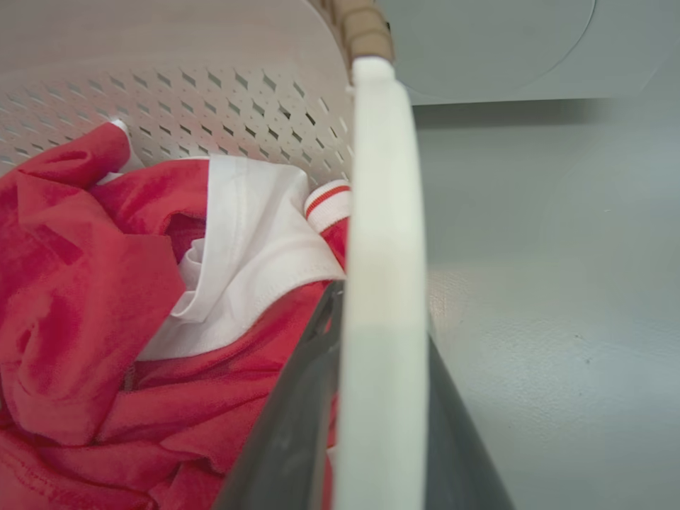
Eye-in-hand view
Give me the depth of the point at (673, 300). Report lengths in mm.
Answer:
~213 mm
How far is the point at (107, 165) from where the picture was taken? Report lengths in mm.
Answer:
~198 mm
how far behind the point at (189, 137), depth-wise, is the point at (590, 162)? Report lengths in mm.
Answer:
~62 mm
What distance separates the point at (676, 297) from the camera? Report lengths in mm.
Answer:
~213 mm
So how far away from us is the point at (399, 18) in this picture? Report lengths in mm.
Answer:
~203 mm
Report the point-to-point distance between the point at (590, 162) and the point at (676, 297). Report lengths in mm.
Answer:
~119 mm
